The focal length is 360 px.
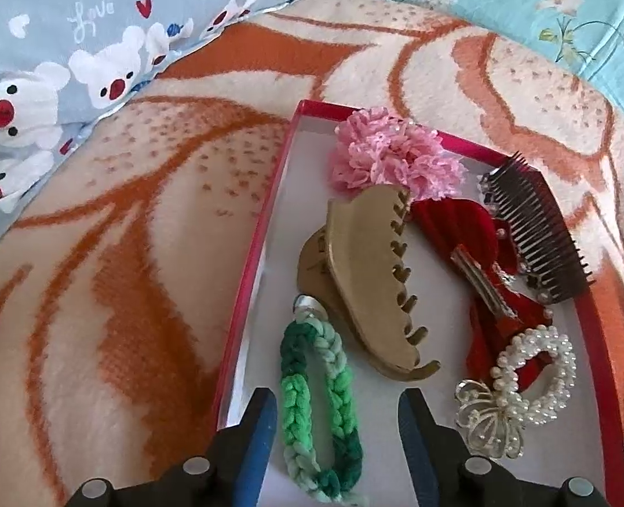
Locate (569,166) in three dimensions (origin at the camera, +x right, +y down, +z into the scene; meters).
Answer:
(0.287, -0.111, 0.321)

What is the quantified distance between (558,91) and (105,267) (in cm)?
53.2

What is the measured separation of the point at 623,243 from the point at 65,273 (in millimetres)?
505

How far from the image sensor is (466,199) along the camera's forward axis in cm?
22.4

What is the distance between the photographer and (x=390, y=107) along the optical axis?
0.318 metres

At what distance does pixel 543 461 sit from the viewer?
13.5 centimetres

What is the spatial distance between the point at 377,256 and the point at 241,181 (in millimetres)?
108

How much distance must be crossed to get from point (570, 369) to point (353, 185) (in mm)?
170

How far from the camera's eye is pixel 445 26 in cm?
38.8

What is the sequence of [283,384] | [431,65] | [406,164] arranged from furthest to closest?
[431,65]
[406,164]
[283,384]

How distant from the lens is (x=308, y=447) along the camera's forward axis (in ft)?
0.411

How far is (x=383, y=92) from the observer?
1.081 ft

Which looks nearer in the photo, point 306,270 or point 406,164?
point 306,270

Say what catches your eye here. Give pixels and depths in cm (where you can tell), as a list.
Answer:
- pearl scrunchie (534,375): 16.2 cm
- green braided band (322,407)
- red-rimmed box (261,249): 17.0 cm
- red bow (470,249): 19.4 cm
- dark comb (539,228): 21.1 cm
- pink ruffled scrunchie (389,153): 22.0 cm

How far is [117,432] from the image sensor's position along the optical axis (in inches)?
4.80

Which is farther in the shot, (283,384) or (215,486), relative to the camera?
(283,384)

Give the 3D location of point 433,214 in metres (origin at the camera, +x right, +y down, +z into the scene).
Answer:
(0.075, -0.025, 0.213)

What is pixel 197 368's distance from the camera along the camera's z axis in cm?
14.6
